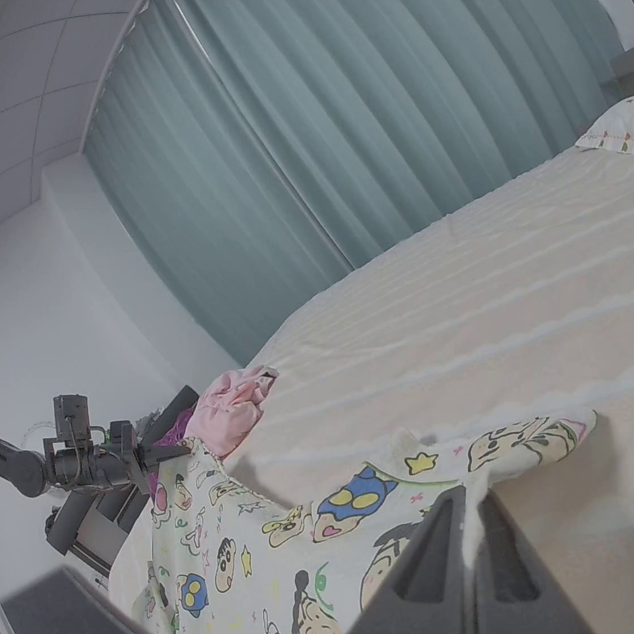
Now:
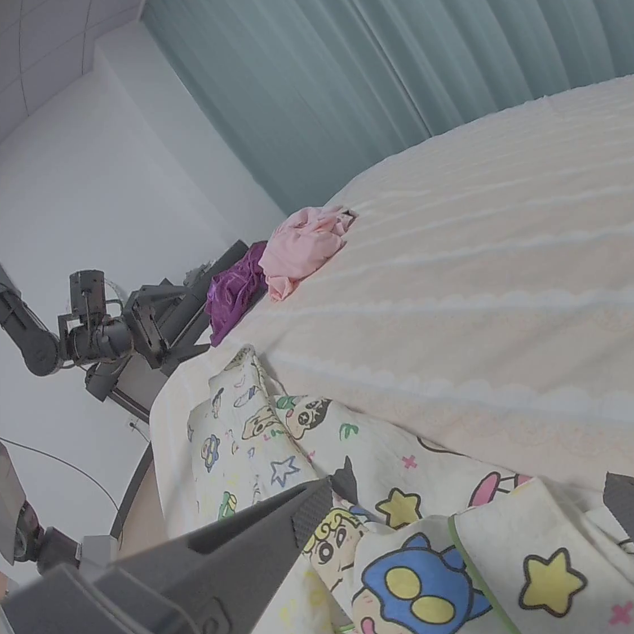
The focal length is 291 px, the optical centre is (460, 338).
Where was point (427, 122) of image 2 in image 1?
[345, 253]
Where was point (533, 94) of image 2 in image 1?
[439, 211]
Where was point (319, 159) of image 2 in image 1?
[254, 299]
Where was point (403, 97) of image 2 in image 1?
[322, 232]
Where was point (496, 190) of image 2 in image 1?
[382, 357]
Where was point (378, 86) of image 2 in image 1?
[298, 224]
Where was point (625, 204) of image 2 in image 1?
[492, 377]
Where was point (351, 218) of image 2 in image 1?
[271, 380]
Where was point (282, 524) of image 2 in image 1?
on the gripper
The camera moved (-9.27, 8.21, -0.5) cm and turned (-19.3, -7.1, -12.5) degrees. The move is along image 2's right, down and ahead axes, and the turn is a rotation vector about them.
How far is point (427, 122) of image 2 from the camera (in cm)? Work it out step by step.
Match in image 1: (345, 253)
Lens distortion: too large to triangulate
Depth ≈ 127.2 cm
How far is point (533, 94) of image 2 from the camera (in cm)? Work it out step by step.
Match in image 1: (439, 211)
Lens distortion: too large to triangulate
Depth ≈ 102.2 cm
